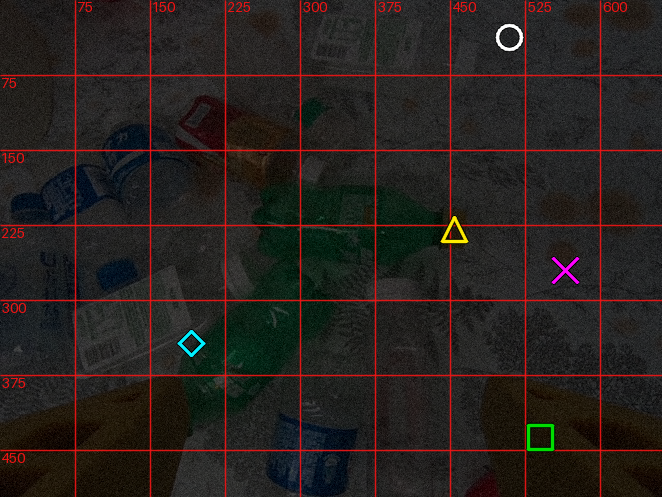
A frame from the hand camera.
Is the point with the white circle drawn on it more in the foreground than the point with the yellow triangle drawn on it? No
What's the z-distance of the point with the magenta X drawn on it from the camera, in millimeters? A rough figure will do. Around 318 millimetres
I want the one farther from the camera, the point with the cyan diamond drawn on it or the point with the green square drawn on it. The point with the cyan diamond drawn on it
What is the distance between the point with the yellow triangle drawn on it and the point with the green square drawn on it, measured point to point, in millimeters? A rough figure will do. Around 237 millimetres
